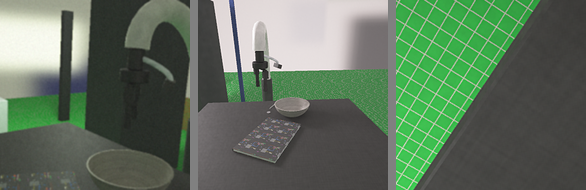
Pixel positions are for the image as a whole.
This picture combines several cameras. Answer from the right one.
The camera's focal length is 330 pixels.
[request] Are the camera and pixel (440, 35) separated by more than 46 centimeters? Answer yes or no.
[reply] Yes.
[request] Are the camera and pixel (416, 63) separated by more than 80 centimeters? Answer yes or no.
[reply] Yes.
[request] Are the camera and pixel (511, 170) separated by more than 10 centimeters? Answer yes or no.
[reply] Yes.
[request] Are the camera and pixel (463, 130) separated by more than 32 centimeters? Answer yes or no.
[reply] No.
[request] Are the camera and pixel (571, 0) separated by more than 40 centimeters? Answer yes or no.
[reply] No.
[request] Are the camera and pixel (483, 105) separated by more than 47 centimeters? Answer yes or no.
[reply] No.
